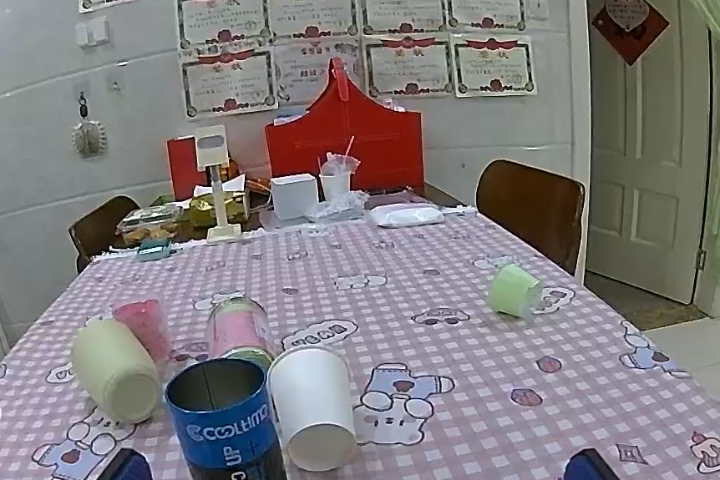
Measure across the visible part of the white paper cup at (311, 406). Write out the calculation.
Physical size ≈ 10.3 cm
Opposite edges: (303, 348), (322, 471)
Size in pixels = √((322 - 303)² + (471 - 348)²) = 124 px
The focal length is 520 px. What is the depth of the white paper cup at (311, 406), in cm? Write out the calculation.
Depth = focal length × physical size / size in pixels = 520 × 10.3 / 124 = 43.2 cm
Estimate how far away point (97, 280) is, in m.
0.865
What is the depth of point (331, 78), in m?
1.359
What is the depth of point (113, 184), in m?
1.442
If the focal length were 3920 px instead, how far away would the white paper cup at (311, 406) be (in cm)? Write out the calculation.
Depth = focal length × physical size / size in pixels = 3920 × 10.3 / 124 = 325.6 cm
